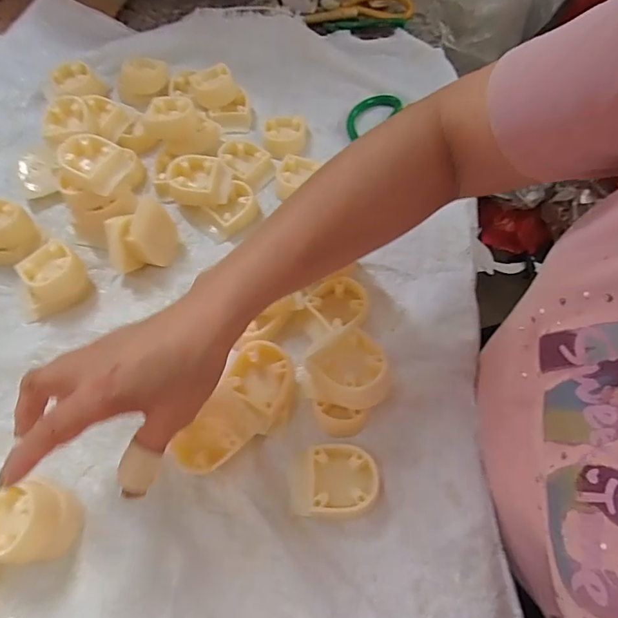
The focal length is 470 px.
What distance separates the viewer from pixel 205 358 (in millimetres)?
255

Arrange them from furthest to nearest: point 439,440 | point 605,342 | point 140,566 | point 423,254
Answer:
point 423,254
point 439,440
point 140,566
point 605,342

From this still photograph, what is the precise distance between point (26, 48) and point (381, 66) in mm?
448

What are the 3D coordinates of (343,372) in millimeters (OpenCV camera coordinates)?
(23, 44, 334)

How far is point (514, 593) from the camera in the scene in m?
0.330

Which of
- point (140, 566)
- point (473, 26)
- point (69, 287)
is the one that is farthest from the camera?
point (473, 26)

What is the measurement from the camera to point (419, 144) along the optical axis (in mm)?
290

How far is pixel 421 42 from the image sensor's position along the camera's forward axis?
1.962ft

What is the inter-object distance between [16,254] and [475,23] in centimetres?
106.8

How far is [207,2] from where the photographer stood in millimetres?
692

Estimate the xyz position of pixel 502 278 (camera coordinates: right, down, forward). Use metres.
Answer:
(0.525, -0.086, 1.308)

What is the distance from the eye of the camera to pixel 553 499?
0.246 m

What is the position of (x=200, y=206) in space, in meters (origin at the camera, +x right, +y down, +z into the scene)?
(-0.109, -0.103, 0.461)

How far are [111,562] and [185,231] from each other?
29.0 centimetres

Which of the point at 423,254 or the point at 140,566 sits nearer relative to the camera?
the point at 140,566

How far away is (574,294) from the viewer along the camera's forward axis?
253 mm

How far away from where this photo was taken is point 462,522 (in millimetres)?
337

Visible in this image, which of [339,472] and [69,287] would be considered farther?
[69,287]

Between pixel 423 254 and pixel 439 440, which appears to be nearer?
pixel 439 440

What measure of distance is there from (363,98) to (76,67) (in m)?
0.342

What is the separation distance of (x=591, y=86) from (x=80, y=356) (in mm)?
300

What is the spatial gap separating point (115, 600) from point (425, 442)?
9.40 inches

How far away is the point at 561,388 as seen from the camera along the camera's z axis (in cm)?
25.7
